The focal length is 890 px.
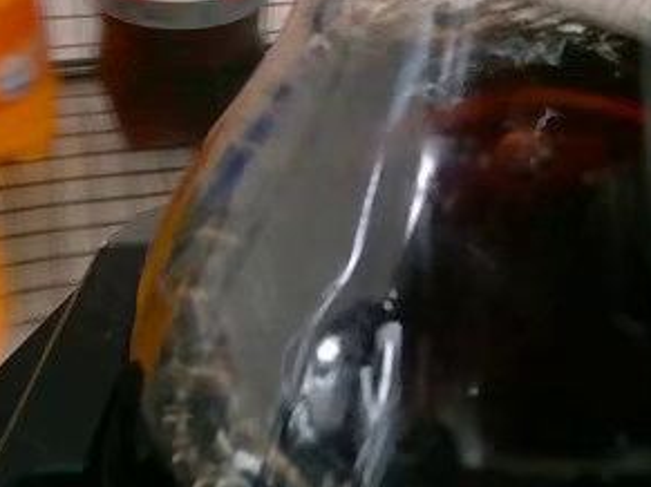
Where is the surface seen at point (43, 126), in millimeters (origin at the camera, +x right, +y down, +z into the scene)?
(-98, -42, 319)

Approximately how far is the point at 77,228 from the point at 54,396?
0.802 feet

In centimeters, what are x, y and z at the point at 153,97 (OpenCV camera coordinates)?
(-6.3, -5.5, 33.1)

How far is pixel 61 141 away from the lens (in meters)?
0.336

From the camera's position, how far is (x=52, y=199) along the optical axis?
31.3cm

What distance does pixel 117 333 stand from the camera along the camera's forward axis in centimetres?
7.2

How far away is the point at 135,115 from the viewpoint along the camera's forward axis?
0.341m

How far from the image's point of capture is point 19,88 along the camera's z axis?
303 mm

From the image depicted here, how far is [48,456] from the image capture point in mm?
64

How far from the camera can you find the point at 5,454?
0.065m

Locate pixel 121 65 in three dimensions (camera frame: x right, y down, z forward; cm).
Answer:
(-7.4, -6.5, 32.7)

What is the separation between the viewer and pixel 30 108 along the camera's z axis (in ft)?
1.016

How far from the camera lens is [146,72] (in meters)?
0.324
